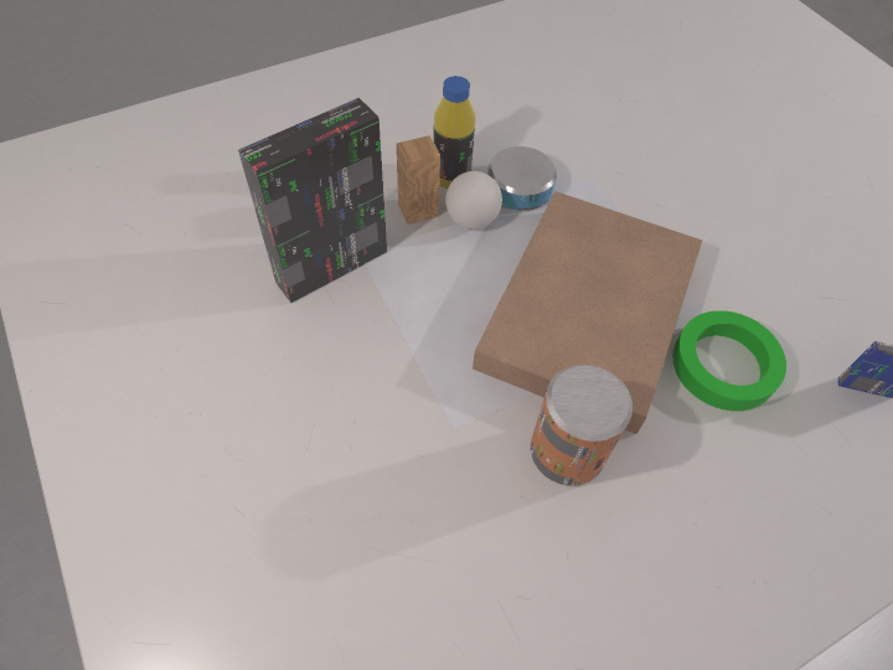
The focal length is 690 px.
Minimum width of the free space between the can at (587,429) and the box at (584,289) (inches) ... 0.4 inches
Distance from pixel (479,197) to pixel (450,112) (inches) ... 4.0 inches
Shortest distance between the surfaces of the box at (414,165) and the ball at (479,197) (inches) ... 0.3 inches
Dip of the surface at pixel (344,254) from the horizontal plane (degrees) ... 90 deg
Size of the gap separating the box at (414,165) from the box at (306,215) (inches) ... 1.8 inches
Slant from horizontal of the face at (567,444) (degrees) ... 90 deg
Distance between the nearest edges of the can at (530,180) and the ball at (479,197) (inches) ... 0.3 inches
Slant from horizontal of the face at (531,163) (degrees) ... 0 deg
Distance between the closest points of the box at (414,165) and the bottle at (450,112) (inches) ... 1.0 inches
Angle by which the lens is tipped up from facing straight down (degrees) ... 33 deg
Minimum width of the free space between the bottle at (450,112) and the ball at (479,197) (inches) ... 0.8 inches
